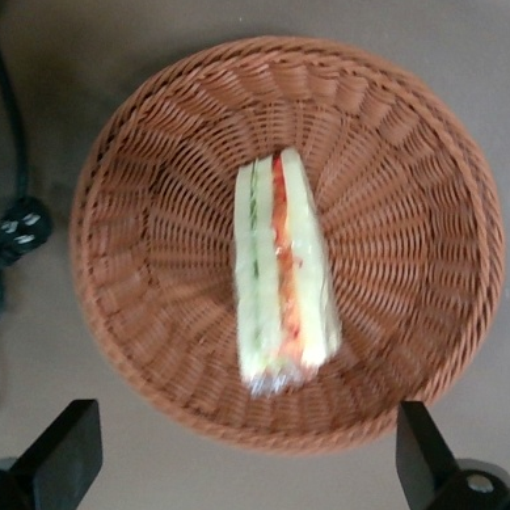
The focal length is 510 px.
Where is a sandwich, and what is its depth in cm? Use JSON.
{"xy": [285, 270], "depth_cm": 30.1}
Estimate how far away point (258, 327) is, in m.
0.291
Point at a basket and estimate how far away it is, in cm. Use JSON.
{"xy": [418, 160], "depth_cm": 35.1}
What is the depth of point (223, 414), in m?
0.388
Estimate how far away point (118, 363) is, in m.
0.371
